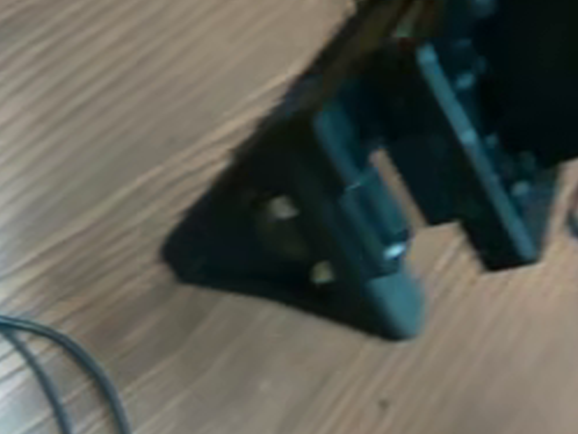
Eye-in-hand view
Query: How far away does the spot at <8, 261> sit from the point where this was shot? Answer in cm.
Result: That's 37.7 cm.
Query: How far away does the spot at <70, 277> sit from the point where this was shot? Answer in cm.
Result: That's 39.4 cm.
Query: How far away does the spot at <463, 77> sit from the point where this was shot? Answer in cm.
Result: That's 19.2 cm.
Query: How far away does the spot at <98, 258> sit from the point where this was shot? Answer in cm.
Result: That's 40.7 cm.
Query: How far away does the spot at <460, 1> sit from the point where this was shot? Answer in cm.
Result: That's 20.0 cm.
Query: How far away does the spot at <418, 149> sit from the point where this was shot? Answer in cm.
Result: That's 19.4 cm.
